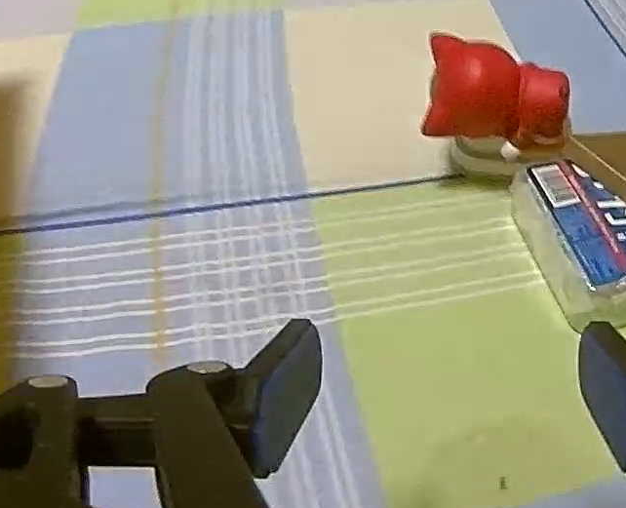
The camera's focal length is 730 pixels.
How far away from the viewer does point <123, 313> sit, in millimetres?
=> 315
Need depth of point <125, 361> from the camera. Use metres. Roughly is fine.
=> 0.30
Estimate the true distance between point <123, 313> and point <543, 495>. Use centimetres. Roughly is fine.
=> 19
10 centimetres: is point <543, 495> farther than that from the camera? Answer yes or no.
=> yes
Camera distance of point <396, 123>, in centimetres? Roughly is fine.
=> 40
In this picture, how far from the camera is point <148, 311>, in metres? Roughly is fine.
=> 0.32
